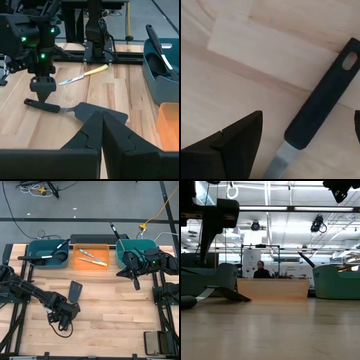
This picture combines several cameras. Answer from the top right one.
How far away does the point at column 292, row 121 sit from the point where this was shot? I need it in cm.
16.7 centimetres
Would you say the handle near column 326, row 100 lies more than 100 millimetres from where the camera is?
yep
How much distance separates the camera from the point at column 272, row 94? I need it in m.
0.175 metres
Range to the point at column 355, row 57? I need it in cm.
13.7 centimetres
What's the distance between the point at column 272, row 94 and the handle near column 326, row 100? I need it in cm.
5.8 centimetres
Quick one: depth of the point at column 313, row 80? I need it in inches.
6.4 inches
